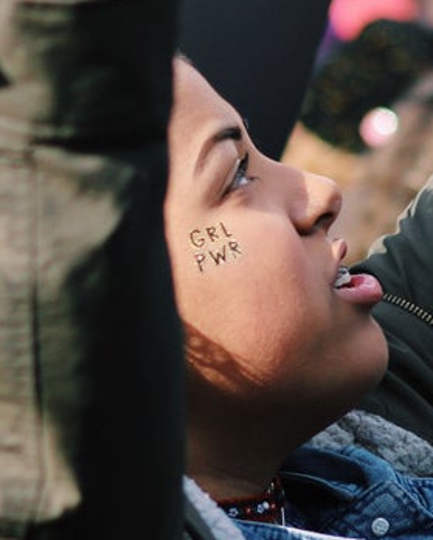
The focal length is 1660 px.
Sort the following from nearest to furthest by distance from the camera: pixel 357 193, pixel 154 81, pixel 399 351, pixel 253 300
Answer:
1. pixel 154 81
2. pixel 253 300
3. pixel 399 351
4. pixel 357 193

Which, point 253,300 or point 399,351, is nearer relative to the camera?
point 253,300

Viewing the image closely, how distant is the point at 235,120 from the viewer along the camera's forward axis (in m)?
1.71

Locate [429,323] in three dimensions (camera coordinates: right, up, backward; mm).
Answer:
(248, -62, -1952)

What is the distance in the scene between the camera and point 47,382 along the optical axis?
972 mm

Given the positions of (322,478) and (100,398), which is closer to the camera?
(100,398)

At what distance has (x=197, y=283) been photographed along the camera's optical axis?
5.25 ft

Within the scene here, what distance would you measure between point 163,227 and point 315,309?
619 mm

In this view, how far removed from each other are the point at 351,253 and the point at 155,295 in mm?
2649

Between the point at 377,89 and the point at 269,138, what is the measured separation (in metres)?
2.23

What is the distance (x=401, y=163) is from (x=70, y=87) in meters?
2.81

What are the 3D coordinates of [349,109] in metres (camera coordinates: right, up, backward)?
(0.36, 0.43, -4.46)

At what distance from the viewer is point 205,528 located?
52.5 inches

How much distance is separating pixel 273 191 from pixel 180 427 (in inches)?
25.3

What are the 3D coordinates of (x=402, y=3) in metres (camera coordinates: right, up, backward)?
(0.56, 0.79, -4.91)

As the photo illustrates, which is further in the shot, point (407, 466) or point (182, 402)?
point (407, 466)

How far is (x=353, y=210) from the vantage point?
3.71 m

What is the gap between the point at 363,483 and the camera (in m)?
1.74

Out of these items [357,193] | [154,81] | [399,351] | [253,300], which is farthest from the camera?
[357,193]

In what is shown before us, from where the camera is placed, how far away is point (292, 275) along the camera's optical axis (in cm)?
161

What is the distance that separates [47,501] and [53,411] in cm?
6

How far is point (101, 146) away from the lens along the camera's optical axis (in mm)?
932

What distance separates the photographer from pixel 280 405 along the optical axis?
5.28 ft
